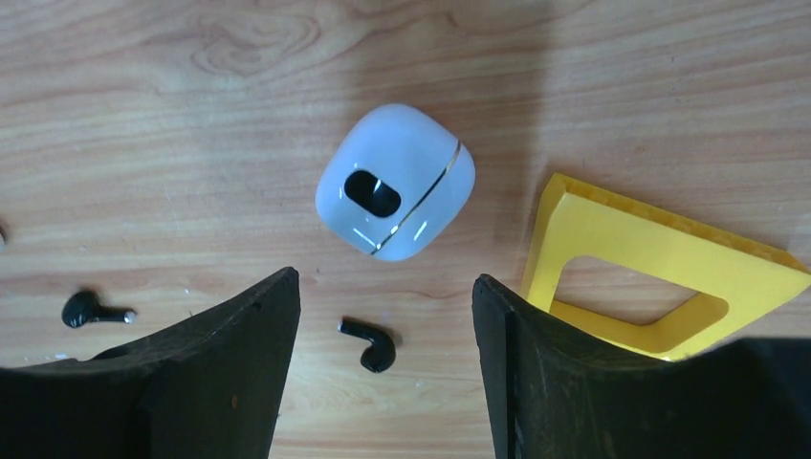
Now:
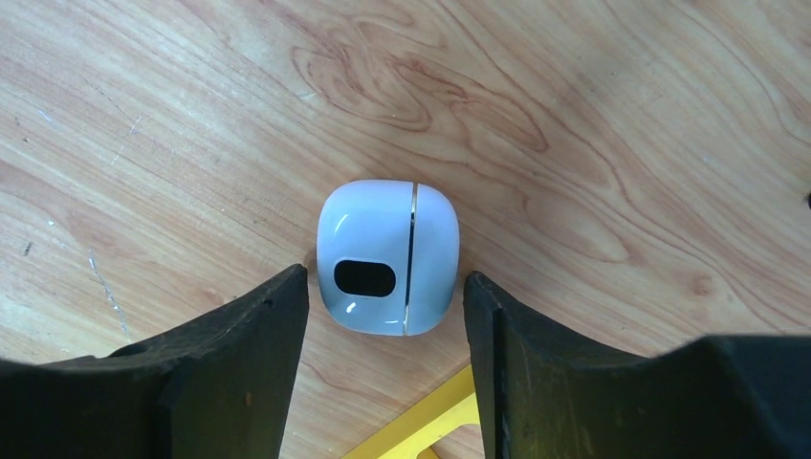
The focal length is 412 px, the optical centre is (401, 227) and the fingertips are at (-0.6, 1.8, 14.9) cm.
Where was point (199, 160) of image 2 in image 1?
[215, 187]
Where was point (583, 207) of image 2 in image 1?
out of view
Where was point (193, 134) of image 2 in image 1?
[197, 172]
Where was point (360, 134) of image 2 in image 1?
[283, 80]
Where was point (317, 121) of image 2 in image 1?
[250, 96]
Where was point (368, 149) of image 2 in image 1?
[302, 85]
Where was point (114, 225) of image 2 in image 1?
[213, 269]
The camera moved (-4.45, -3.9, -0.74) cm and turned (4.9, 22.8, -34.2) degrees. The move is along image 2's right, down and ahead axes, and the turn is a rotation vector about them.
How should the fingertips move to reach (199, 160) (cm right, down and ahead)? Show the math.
Match in image 1: (215, 187)
Lens distortion: small
With the camera's turn undone = (215, 187) rotated by (-4.9, -22.8, 34.2) degrees = (46, 33)
Disparity in x = 46 − 199 = -153 px
Pixels from centre = 46 − 401 = -355 px
Depth = (focal length × move right − pixels from centre × move ahead) ÷ disparity = (412 × (-4.45) − (-355) × (-0.74)) ÷ (-153) = (-1833.4 − 262.7) ÷ (-153) = -2096.1 ÷ (-153) = 13.7 cm
Right of the camera = (x − centre x) × depth ÷ focal length = (199 − 401) × 13.7 ÷ 412 = -6.7 cm
Down from the camera = (y − centre y) × depth ÷ focal length = (160 − 227) × 13.7 ÷ 412 = -2.2 cm
Offset = (right, down, depth) − fingertips = (-6.7, -2.2, 13.7) − (-0.6, 1.8, 14.9) = (-6.1, -4.0, -1.2) cm
Would closing now pinch that exact spot? no
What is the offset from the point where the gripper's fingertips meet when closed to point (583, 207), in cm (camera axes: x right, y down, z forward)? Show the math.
Match in image 1: out of view, so can't triangulate
Depth ≈ 13.7 cm
Right of the camera = (x − centre x) × depth ÷ focal length = (583 − 401) × 13.7 ÷ 412 = 6.1 cm
Down from the camera = (y − centre y) × depth ÷ focal length = (207 − 227) × 13.7 ÷ 412 = -0.7 cm
Offset = (right, down, depth) − fingertips = (6.1, -0.7, 13.7) − (-0.6, 1.8, 14.9) = (6.7, -2.5, -1.2) cm
Would closing now pinch that exact spot? no
